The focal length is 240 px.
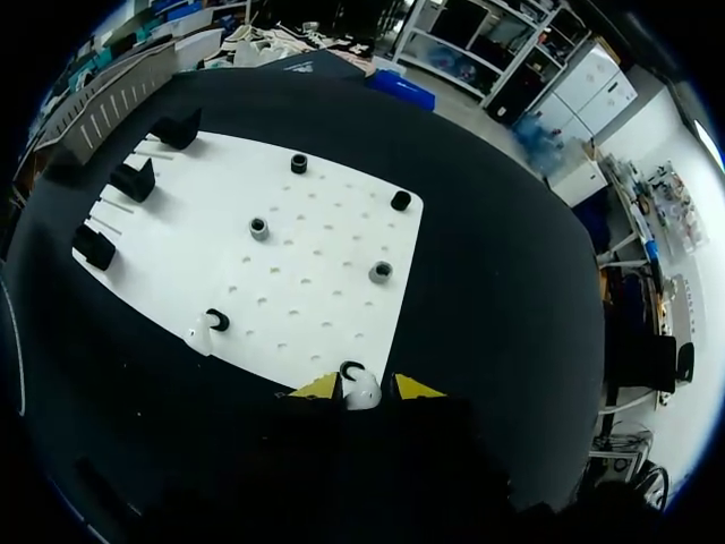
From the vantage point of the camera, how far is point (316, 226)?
0.495 feet

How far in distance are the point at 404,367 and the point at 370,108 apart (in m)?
0.271

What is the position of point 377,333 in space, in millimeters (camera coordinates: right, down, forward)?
(6, 29, 142)

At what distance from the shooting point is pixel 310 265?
143 millimetres

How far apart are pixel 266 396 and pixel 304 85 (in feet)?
1.082

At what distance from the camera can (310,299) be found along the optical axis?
13.7 cm

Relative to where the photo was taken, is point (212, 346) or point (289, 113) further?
point (289, 113)

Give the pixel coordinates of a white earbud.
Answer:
[359,394]

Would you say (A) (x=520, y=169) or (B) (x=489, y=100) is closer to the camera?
(A) (x=520, y=169)

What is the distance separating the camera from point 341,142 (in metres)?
0.192

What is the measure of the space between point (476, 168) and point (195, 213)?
28.3 centimetres

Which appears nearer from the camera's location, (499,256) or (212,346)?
(212,346)

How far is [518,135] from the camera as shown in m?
1.965

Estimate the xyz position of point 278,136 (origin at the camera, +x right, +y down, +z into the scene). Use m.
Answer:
(-0.082, -0.136, 0.177)

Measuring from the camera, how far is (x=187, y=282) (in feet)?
0.388

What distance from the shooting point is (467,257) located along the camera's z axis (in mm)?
187

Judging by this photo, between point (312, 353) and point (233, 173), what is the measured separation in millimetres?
142

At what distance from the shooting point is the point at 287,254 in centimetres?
14.1
